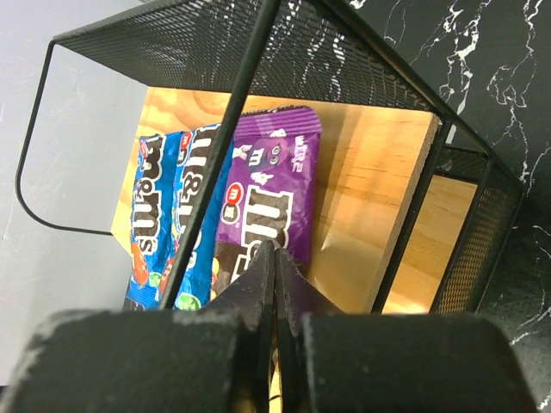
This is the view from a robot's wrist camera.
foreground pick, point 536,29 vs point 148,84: point 536,29
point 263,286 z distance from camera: 0.090 meters
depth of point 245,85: 0.072 meters
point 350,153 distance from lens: 0.146 meters
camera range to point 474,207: 0.176 meters
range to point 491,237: 0.217 meters
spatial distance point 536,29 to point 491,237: 0.160 meters
